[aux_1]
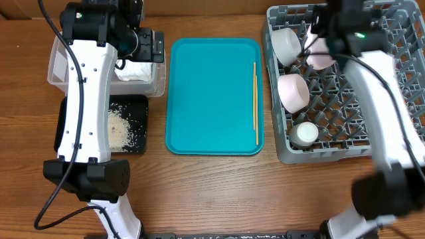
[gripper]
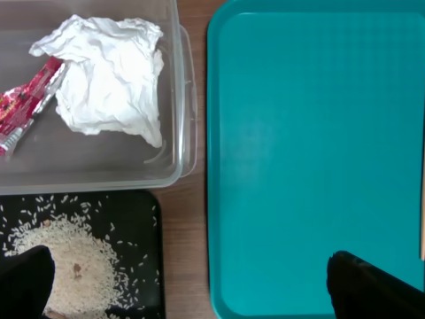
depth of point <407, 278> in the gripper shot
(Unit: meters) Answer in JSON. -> {"answer_m": 0.389}
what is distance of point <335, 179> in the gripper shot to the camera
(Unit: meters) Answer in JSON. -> {"answer_m": 0.379}
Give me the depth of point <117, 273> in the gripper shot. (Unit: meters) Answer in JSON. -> {"answer_m": 0.354}
